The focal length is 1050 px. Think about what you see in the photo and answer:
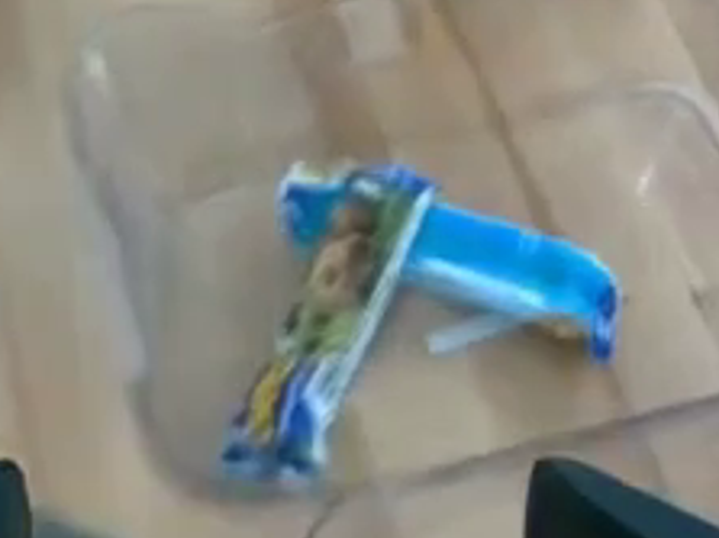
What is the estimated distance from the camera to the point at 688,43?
46.6 centimetres

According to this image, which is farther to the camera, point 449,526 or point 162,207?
point 162,207

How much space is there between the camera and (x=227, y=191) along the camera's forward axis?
1.414 feet

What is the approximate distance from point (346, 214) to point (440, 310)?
0.052 metres

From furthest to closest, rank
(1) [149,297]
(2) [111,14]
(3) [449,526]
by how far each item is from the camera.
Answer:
(2) [111,14] > (1) [149,297] > (3) [449,526]

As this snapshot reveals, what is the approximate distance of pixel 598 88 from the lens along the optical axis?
45.5 centimetres

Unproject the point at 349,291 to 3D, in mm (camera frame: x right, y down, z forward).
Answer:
(-5, 8, 377)

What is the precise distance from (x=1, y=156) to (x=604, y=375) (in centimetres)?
26.0

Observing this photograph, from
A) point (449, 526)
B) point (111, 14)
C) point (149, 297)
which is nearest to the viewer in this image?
point (449, 526)

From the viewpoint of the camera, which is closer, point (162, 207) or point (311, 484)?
point (311, 484)

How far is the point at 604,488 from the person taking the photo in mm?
103

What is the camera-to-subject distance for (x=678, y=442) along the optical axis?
0.385 m

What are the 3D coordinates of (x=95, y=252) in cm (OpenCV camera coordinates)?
(-10.8, -0.7, 41.8)

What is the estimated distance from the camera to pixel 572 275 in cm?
39.2

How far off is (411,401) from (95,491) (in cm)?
12.1

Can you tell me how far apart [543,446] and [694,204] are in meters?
0.117

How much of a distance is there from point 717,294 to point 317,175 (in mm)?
157

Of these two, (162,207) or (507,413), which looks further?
(162,207)

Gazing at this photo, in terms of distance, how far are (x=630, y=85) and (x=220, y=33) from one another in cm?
17.4

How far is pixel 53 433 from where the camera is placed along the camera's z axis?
0.381 metres

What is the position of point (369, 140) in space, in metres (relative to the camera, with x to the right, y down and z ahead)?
(0.002, -0.052, 0.443)

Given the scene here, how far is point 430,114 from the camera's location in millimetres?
449

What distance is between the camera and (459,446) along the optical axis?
38.2 cm
